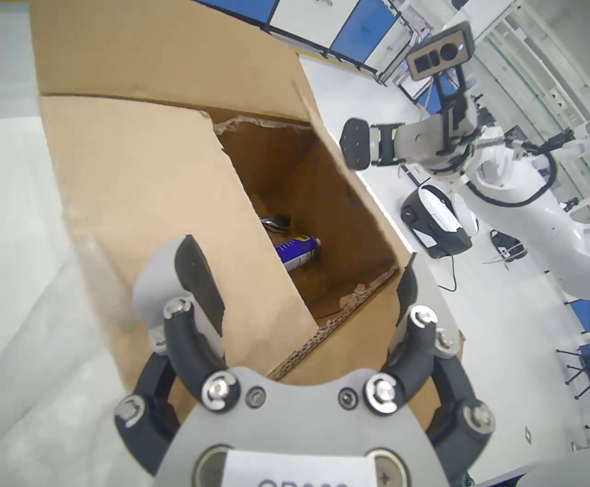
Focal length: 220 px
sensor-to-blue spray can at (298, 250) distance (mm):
335
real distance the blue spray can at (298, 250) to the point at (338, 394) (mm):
279
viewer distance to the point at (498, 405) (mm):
1758
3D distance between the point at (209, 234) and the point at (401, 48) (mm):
6058
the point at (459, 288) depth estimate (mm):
2214
